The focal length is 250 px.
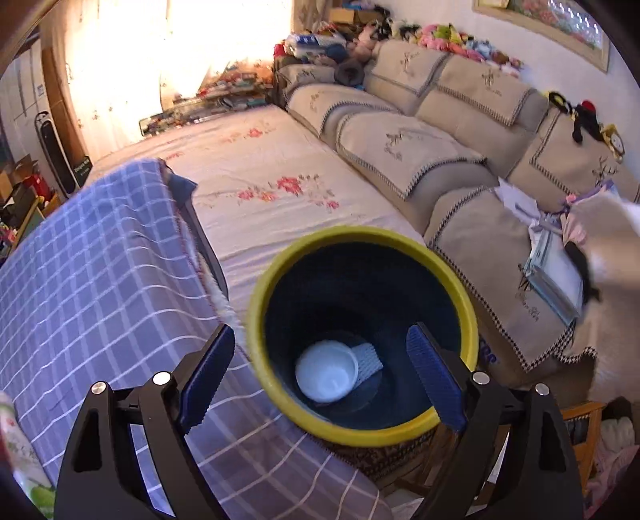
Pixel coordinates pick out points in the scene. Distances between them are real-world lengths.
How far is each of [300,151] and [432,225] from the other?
0.86 metres

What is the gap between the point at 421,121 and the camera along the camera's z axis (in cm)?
112.4

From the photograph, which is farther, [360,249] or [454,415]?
[360,249]

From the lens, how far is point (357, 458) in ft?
1.93

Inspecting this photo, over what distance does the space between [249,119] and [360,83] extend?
919 mm

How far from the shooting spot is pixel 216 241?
85.5 cm

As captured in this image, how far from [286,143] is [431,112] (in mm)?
911

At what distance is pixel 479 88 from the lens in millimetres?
846

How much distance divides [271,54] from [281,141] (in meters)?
1.44

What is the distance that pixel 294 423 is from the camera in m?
0.17

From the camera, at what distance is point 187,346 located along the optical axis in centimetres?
14.6

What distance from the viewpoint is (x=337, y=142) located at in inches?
47.00

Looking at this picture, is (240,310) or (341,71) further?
(341,71)

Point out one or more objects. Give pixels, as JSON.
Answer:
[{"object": "white cup", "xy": [326, 376]}]

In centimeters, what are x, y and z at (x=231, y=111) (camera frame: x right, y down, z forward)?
(-76.4, -133.2, 176.7)

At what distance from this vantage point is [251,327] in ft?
0.66

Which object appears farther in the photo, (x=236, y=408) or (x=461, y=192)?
(x=461, y=192)

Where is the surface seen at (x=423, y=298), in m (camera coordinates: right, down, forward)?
(0.128, 0.042, 0.279)
